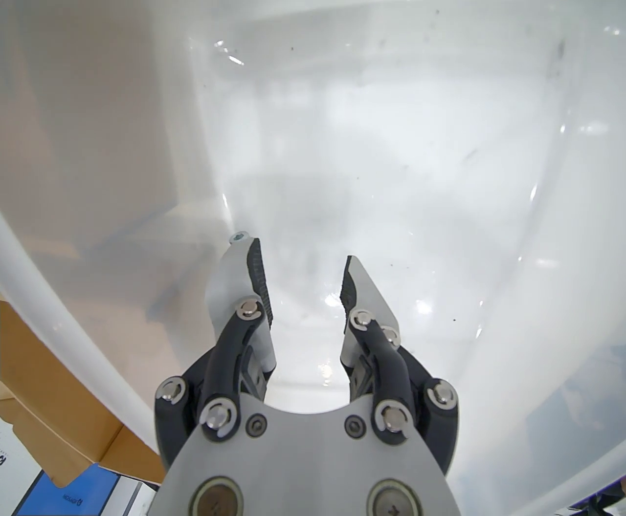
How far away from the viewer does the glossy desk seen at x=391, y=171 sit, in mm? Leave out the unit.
118

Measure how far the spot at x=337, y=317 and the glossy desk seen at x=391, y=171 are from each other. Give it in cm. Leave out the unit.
11

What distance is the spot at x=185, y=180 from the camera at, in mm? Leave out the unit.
131

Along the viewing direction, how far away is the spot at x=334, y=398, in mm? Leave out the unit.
231

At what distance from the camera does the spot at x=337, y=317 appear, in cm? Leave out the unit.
17

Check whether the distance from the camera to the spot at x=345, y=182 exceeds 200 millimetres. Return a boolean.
False

